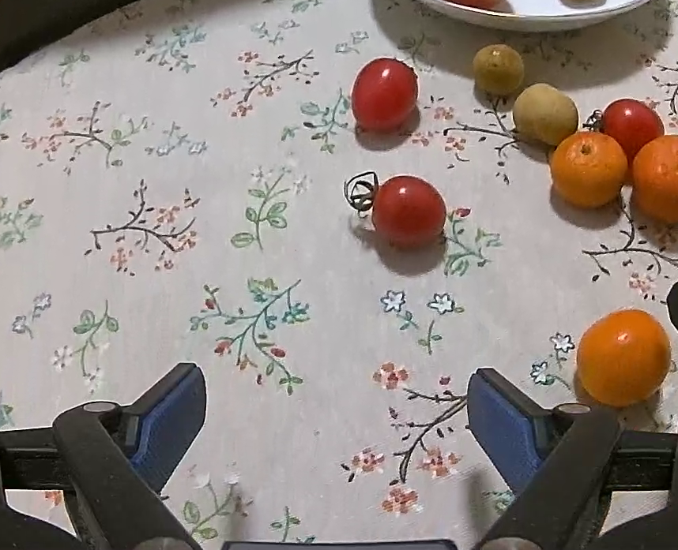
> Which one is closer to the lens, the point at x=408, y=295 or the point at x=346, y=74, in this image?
Should be the point at x=408, y=295.
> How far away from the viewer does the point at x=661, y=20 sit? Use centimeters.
That's 28.4 cm.
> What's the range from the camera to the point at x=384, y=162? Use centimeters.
Somewhere near 26.2 cm.
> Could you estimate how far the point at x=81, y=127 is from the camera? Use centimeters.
The point at x=81, y=127 sits about 31.0 cm away.
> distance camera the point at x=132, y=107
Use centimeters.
It's roughly 31.2 cm from the lens.
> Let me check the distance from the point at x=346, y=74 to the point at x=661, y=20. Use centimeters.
Around 19.1 cm.
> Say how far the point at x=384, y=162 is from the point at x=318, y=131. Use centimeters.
About 3.9 cm.
